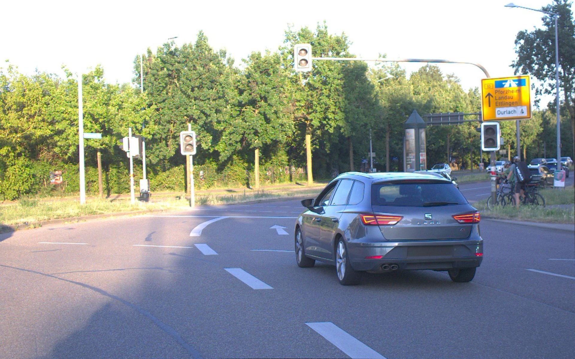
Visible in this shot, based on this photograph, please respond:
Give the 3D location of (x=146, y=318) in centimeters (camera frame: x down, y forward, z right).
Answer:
(141, 1020, -138)

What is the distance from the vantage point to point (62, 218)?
31.0 metres

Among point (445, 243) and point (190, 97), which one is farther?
point (190, 97)

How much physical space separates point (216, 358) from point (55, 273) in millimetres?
7517

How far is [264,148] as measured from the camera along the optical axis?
79517mm

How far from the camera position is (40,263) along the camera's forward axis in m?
16.8

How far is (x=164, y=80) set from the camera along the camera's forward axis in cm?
6696

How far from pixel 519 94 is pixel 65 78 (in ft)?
120

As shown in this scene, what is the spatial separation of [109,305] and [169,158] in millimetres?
64982

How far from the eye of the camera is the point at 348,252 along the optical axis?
42.3 feet

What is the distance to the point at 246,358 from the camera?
26.0ft

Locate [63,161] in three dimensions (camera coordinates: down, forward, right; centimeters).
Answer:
(-96, 6751, -1463)

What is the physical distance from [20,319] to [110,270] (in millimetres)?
5209

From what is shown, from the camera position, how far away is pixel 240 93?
68.7 meters

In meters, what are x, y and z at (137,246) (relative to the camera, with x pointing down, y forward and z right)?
(1.38, 20.28, -2.92)

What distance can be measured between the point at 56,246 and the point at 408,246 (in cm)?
1079

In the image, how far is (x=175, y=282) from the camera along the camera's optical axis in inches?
529

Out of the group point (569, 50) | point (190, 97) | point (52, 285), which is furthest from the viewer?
point (190, 97)

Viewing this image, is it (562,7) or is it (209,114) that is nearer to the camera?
(562,7)

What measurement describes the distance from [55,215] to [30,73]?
31.4m

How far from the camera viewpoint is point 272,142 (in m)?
78.5

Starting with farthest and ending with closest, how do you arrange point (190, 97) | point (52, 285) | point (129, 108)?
point (190, 97)
point (129, 108)
point (52, 285)

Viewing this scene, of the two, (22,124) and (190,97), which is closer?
(22,124)
